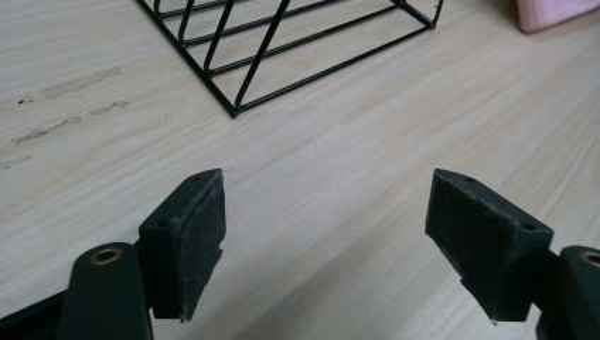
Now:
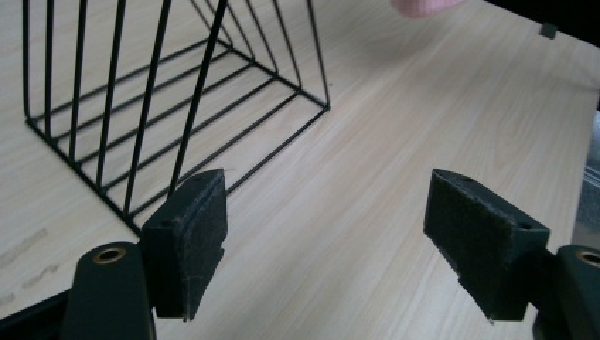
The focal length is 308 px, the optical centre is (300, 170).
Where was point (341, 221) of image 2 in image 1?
[441, 135]
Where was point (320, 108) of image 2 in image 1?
[424, 24]
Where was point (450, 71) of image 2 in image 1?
[581, 21]
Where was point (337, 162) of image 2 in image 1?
[440, 78]
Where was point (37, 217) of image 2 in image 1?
[113, 55]
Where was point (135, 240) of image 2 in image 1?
[210, 98]
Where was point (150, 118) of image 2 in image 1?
out of view
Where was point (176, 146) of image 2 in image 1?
[265, 25]
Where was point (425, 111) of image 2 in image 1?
[546, 53]
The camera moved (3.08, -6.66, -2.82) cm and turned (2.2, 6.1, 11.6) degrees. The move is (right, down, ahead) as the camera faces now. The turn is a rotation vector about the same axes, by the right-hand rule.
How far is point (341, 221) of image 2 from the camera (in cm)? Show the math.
Same point in image 1: (441, 135)
Lens distortion: small
Corrected for the turn = (441, 135) rotated by (-2.2, -6.1, -11.6) degrees = (395, 125)
Shift in y = 125 − 221 = -96 px
Pixels from centre = 125 − 170 = -45 px
Depth = (focal length × move down − pixels from centre × move ahead) / shift = (308 × (-6.66) − (-45) × (-2.82)) / (-96) = (-2051.28 − 126.9) / (-96) = -2178.18 / (-96) = 22.7 cm
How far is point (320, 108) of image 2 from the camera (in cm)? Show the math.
Same point in image 1: (424, 24)
Lens distortion: small
Corrected for the turn = (424, 24) rotated by (-2.2, -6.1, -11.6) degrees = (357, 25)
Shift in y = 25 − 108 = -83 px
Pixels from centre = 25 − 170 = -145 px
Depth = (focal length × move down − pixels from centre × move ahead) / shift = (308 × (-6.66) − (-145) × (-2.82)) / (-83) = (-2051.28 − 408.9) / (-83) = -2460.18 / (-83) = 29.6 cm
